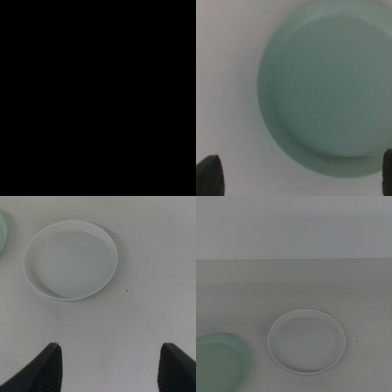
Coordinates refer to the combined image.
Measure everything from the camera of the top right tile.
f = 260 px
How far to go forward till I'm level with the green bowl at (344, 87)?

Approx. 0.166 metres.

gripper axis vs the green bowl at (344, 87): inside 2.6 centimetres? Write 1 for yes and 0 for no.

0

